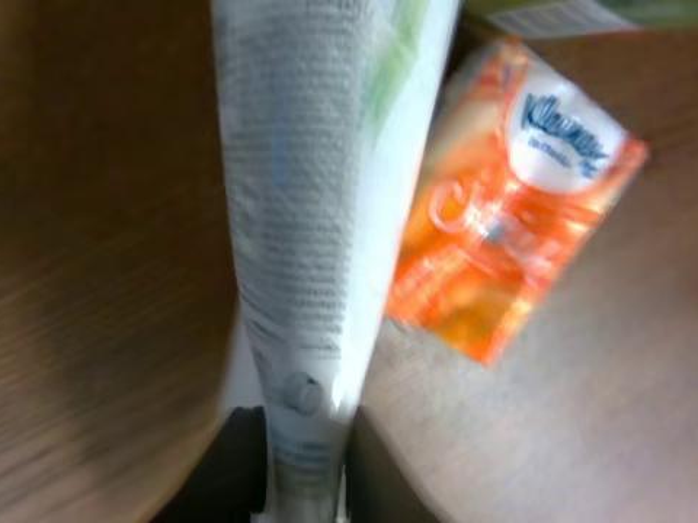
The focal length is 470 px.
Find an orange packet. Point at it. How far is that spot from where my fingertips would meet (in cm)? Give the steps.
Where the fingertips would meet: pixel (290, 433), depth ≈ 9.5 cm
Orange packet: pixel (532, 159), depth ≈ 11.8 cm
Forward = object depth − fingertip depth = 11.8 − 9.5 = 2.3 cm
Right of the fingertips ≈ 6.1 cm
Down from the fingertips ≈ -6.0 cm
Total distance = √(forward² + right² + down²) = √(2.3² + 6.1² + (-6.0)²) = 8.9 cm
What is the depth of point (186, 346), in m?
0.143
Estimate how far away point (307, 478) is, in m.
0.075
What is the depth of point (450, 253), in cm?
12.5
